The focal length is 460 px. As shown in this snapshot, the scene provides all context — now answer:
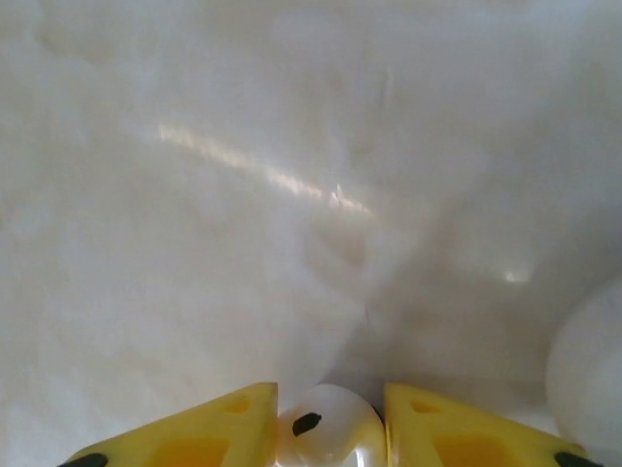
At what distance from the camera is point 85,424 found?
11.3cm

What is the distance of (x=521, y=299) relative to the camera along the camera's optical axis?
8.6 centimetres

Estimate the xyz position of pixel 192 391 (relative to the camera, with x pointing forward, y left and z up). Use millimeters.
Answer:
(105, 27, -36)

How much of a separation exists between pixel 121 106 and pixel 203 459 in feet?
0.240

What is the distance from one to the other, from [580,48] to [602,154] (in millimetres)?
19

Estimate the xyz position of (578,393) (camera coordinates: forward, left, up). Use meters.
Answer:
(0.070, -0.043, -0.025)

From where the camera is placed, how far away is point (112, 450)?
0.218 ft

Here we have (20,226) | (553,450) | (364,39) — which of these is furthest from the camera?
(20,226)

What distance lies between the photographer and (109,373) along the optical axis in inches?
4.30

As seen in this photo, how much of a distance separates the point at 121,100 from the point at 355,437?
0.279 feet

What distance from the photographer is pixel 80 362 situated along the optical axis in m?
0.111

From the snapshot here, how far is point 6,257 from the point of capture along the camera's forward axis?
112 mm

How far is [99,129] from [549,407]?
0.110 metres

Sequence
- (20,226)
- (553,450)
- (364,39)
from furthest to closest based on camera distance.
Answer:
(20,226), (364,39), (553,450)

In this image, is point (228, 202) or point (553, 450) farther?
point (228, 202)

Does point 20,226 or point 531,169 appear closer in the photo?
point 531,169

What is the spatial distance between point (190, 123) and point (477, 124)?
5.8cm

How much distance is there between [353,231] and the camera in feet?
0.301

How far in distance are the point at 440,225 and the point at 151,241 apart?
6.2 centimetres

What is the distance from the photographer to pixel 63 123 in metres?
0.104

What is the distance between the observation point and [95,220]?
10.5cm

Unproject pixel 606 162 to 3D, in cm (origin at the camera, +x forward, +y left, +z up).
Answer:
(8.0, -5.3, 1.3)

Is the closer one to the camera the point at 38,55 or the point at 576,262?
the point at 576,262
